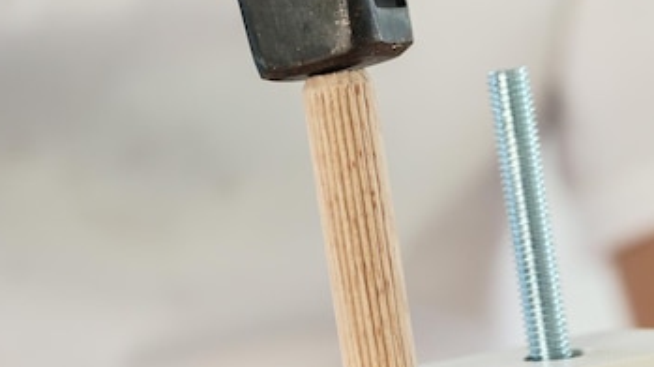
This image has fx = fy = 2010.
[request] What's the camera's distance to the wooden dowel @ (360, 234)? Answer in inches. Answer in a sentence.
[reply] The range from the camera to the wooden dowel @ (360, 234) is 11.3 in.
[request] What is the depth value of the silver bolt @ (529, 214)? Answer in inches. Answer in a sentence.
[reply] The camera is separated from the silver bolt @ (529, 214) by 11.6 in.
[request] is the camera less than 7.9 in away from the spot at pixel (353, 249)
Reply YES or NO.
[reply] NO.
[request] Checking: how far is the spot at pixel (527, 216) from my camera right now? Answer in inches. Answer in a sentence.
[reply] The image puts the spot at pixel (527, 216) at a depth of 11.6 in.
[request] Find the depth of the spot at pixel (383, 341). Answer in inches. Answer in a sentence.
[reply] Looking through the camera, the spot at pixel (383, 341) is about 11.3 in away.
